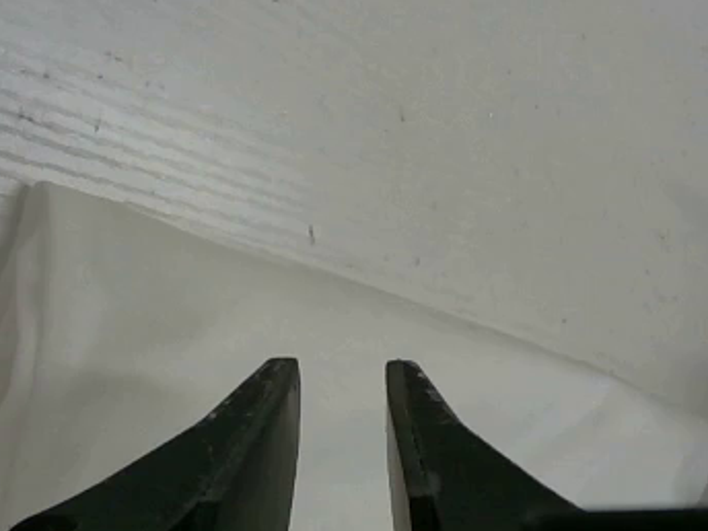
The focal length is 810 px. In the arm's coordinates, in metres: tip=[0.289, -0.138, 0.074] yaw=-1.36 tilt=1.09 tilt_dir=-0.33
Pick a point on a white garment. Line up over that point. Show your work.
White garment: at (124, 320)
Where the gripper would land: (163, 356)
Gap right in the picture ~ -0.010 m
Gap up in the picture ~ 0.009 m
Picture right, in the arm's axes = (cos(yaw), sin(yaw)) = (cos(-1.36), sin(-1.36)) = (0.209, -0.978)
Picture up, in the arm's axes = (-sin(yaw), cos(yaw)) = (0.978, 0.209)
Move = gap right * picture right + gap up * picture up = -0.010 * (0.209, -0.978) + 0.009 * (0.978, 0.209) = (0.007, 0.012) m
Target = tip + move = (0.289, -0.138) + (0.007, 0.012) = (0.296, -0.126) m
Length of the move = sqrt(0.007**2 + 0.012**2) = 0.014 m
Lined up before the move (within 0.02 m)? 0.014 < 0.02, so yes
